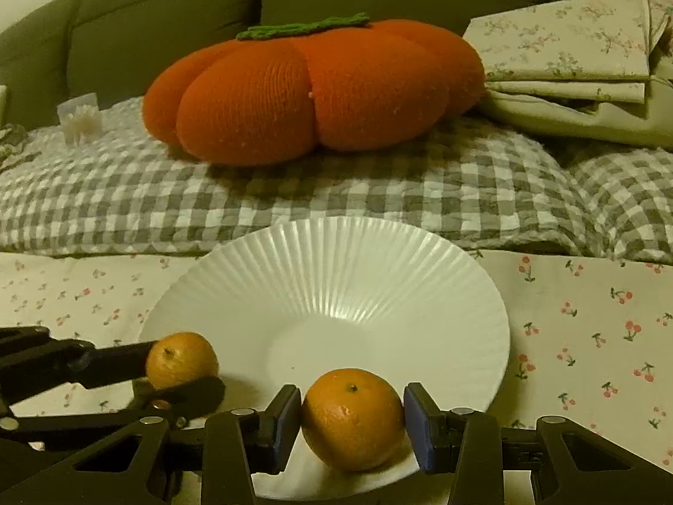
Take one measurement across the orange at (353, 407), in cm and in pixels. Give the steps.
Actual span: about 3.5 cm
Edge pixels: (353, 369), (353, 471)
Apparent span = 471 - 369 = 102 px
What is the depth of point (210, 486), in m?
0.065
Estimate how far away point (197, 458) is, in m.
0.084
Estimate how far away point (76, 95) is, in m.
0.828
